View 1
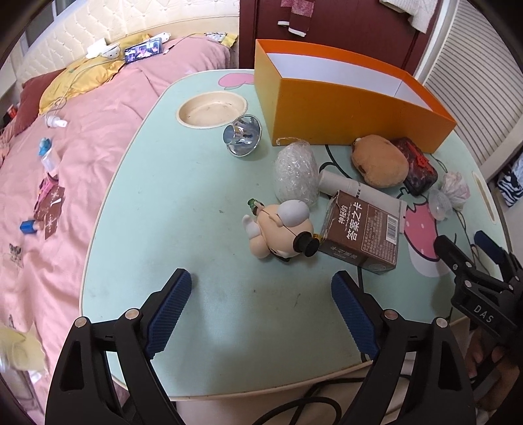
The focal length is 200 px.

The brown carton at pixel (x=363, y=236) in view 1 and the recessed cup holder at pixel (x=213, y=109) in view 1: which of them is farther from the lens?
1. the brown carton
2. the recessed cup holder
2
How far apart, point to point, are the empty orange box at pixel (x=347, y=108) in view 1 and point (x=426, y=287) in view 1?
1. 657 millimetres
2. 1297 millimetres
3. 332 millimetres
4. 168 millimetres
4
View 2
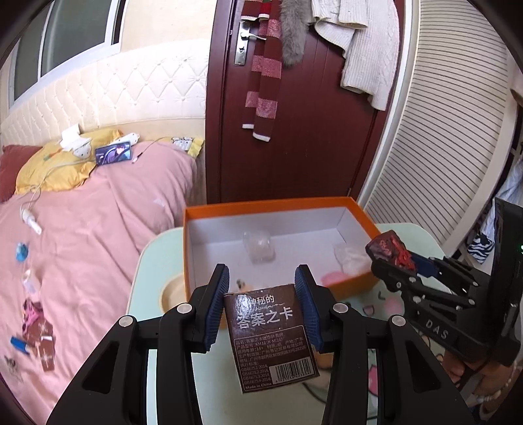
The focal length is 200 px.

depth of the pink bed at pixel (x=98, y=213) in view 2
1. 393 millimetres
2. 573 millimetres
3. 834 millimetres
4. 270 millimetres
1
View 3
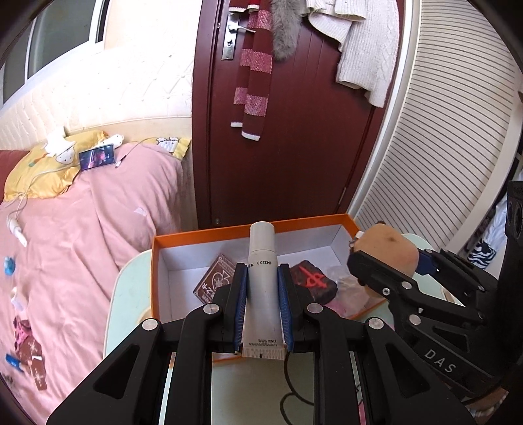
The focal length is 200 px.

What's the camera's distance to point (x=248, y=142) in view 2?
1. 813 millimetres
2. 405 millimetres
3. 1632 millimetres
1
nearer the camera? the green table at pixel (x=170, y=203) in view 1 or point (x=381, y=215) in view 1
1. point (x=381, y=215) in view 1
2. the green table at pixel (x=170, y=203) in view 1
1
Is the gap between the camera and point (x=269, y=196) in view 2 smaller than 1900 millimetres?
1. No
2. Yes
2
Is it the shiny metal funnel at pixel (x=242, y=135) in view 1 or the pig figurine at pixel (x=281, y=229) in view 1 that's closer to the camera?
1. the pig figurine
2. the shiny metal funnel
1
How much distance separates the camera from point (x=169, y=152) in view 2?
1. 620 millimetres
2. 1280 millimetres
1
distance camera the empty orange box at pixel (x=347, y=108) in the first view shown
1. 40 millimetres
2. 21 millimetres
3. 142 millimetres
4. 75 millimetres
3
